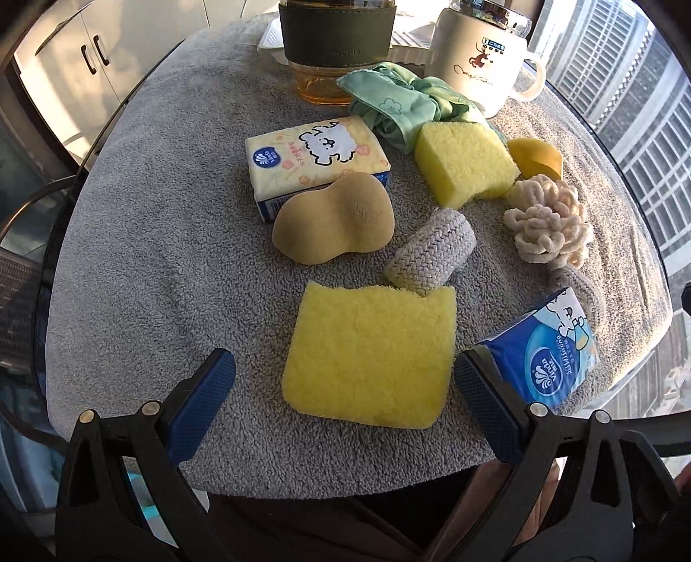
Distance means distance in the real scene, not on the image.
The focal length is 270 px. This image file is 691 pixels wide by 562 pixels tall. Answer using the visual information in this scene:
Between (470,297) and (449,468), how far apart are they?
0.303 feet

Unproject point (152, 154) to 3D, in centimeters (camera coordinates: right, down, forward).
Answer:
(-17.0, -10.9, 17.4)

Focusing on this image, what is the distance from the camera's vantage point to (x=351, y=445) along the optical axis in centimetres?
10.7

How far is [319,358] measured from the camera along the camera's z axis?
0.097 m

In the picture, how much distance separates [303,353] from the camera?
0.098 metres

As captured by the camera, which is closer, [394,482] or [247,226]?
[394,482]

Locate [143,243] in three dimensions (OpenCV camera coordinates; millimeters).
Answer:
(-135, -22, 143)

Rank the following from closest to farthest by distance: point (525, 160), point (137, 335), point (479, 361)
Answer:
1. point (479, 361)
2. point (137, 335)
3. point (525, 160)

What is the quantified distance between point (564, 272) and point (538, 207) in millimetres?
43

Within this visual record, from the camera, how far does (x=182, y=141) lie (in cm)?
17.9

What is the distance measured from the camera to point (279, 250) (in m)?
0.141

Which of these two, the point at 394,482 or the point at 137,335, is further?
the point at 137,335

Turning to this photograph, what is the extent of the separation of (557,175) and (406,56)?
21.1cm

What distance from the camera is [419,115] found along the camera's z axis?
0.143m

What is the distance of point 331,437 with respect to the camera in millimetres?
108

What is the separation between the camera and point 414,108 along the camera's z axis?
0.142 meters

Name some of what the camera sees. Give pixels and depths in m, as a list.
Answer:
- grey knitted roll (432, 251): 0.120 m
- yellow tissue pack (315, 158): 0.133 m
- flat yellow sponge (372, 359): 0.097 m
- tan peanut-shaped sponge (335, 218): 0.117 m
- cream looped scrunchie (546, 231): 0.121 m
- grey towel (173, 225): 0.146 m

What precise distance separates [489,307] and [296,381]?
0.356 feet
